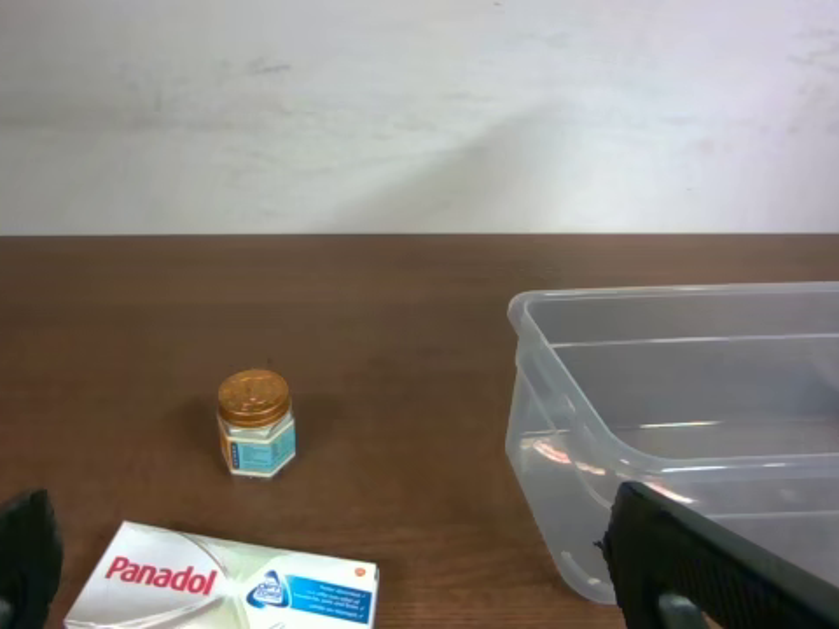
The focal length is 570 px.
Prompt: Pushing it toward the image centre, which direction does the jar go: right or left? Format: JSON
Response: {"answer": "right"}

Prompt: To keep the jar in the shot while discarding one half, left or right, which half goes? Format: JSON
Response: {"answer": "right"}

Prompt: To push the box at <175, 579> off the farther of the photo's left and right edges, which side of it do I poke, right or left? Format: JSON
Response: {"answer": "left"}

